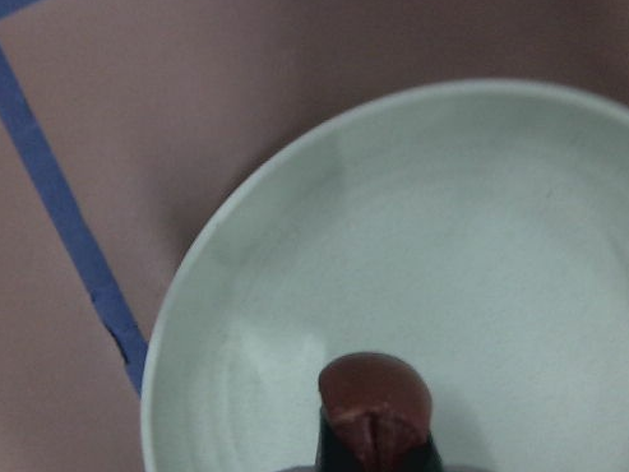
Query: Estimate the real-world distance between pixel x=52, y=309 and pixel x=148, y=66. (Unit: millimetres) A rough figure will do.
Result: 85 mm
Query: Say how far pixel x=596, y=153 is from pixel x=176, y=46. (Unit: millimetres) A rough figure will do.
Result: 132 mm
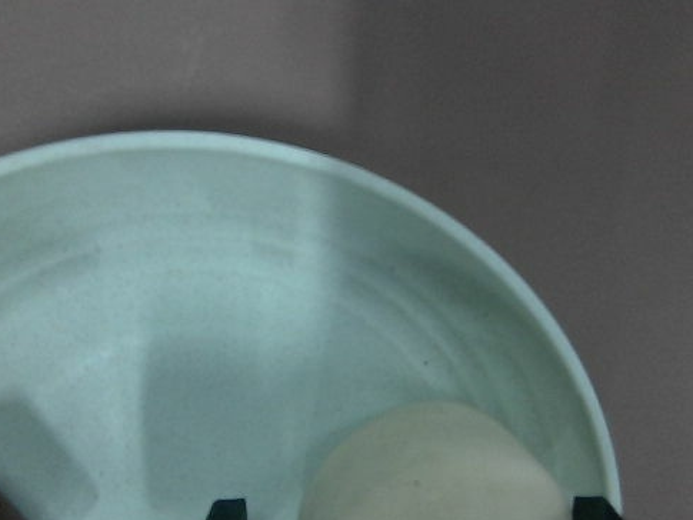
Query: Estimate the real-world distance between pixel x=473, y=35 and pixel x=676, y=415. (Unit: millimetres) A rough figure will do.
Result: 116 mm
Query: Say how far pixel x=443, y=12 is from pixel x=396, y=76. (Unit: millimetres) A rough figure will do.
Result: 18 mm
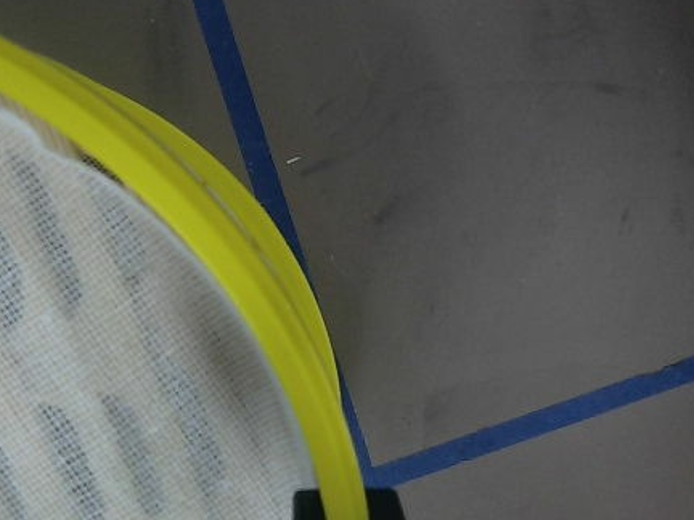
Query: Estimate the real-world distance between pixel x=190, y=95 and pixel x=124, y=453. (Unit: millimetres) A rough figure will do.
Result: 140 mm
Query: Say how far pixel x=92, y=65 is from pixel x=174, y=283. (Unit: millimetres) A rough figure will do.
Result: 132 mm
